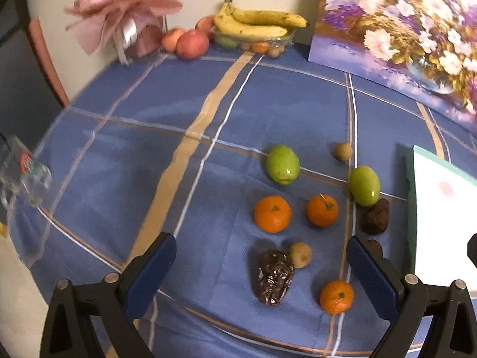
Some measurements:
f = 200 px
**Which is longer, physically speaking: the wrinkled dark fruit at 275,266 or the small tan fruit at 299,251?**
the wrinkled dark fruit

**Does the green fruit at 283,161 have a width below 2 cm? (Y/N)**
N

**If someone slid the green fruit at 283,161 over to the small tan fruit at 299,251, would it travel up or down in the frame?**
down

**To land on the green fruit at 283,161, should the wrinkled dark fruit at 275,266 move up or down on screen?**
up

